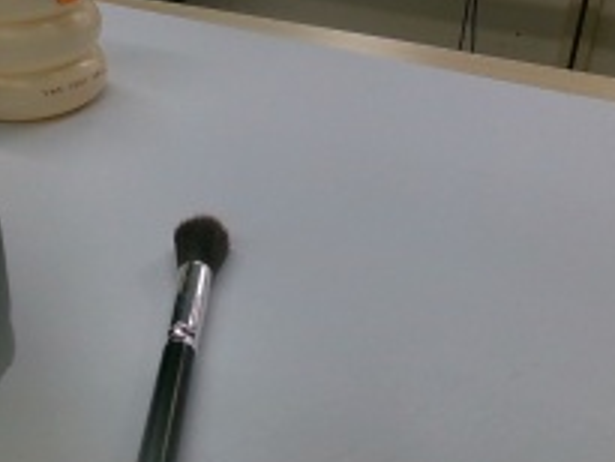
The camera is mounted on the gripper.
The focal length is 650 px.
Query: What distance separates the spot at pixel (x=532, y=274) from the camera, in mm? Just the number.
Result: 287
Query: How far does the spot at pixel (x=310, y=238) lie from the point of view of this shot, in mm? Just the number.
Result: 306
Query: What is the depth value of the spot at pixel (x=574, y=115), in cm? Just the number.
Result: 41.9
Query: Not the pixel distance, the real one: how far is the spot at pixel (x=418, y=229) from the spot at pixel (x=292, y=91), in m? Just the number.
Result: 0.175
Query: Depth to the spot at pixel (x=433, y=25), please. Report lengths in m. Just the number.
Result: 1.565
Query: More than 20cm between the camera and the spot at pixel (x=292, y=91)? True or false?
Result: True.
